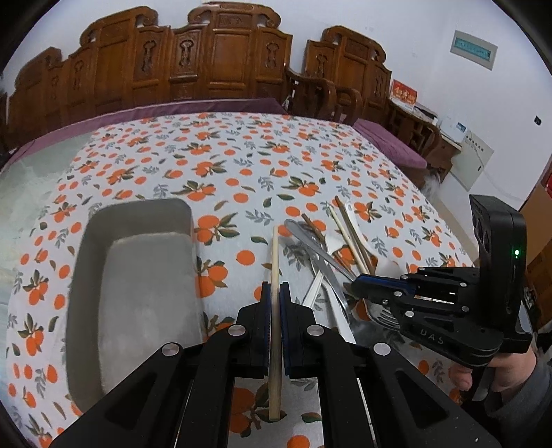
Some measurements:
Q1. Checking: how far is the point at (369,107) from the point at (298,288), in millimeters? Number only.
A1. 1539

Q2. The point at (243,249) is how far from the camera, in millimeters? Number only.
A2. 247

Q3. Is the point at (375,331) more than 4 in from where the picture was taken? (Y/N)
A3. Y.

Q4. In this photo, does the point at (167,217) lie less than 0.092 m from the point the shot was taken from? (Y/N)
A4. N.

